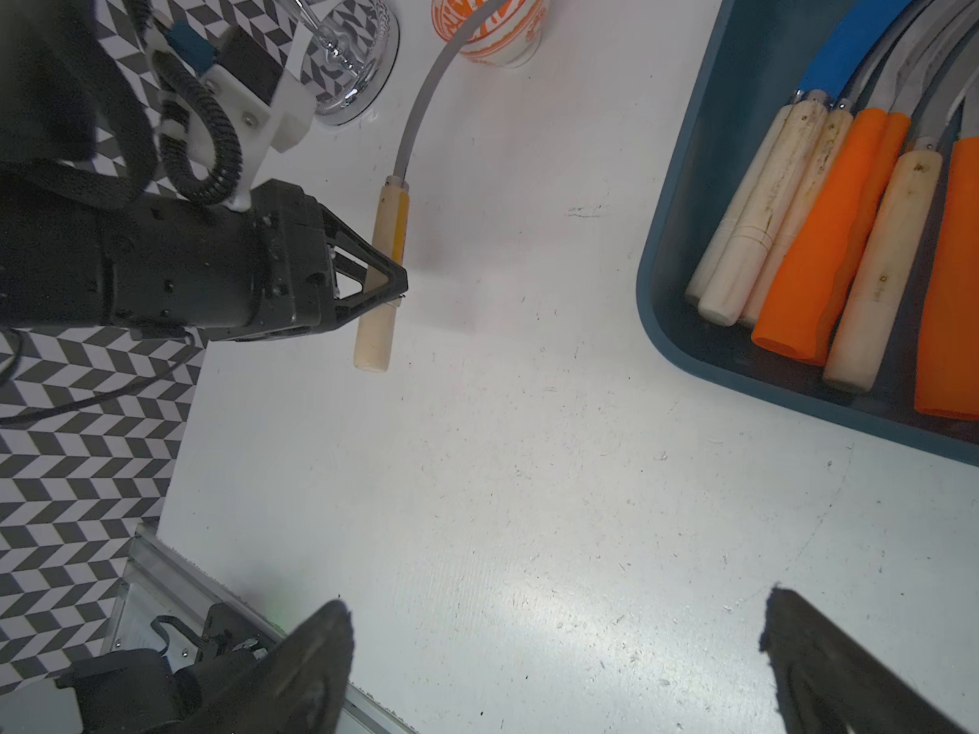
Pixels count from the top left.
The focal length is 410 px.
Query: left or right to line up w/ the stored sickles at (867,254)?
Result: Right.
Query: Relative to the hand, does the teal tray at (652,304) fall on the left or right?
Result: Right.
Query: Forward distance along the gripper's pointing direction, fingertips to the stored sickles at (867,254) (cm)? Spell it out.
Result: Eighteen centimetres.
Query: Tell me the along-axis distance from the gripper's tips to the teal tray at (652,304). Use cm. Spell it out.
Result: Sixteen centimetres.
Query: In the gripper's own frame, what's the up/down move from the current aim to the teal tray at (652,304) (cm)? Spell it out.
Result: Two centimetres up.
